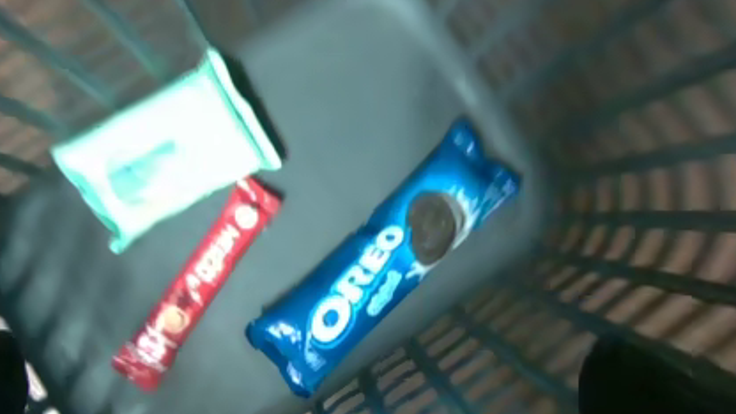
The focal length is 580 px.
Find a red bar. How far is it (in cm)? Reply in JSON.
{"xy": [200, 283], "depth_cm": 38.6}
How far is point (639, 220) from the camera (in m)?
0.290
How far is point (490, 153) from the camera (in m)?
0.394
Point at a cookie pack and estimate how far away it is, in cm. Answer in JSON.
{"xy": [384, 283], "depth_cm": 36.5}
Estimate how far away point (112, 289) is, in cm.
39.6
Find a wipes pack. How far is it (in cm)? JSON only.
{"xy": [163, 153], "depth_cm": 37.7}
